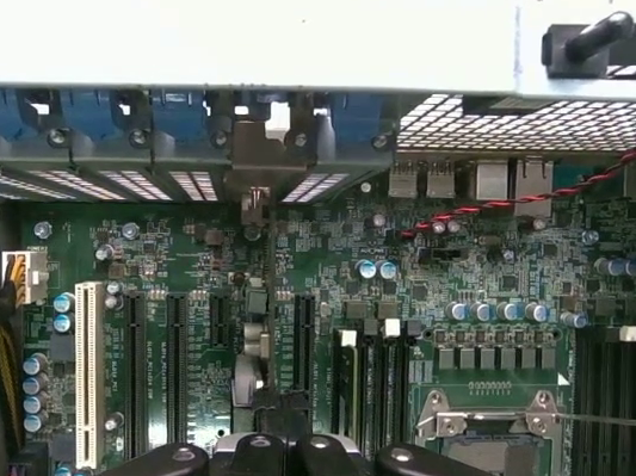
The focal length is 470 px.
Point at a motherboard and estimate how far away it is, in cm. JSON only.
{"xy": [431, 339], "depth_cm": 23.3}
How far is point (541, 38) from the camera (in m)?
0.081
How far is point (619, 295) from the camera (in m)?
0.237
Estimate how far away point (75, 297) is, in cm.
21.3
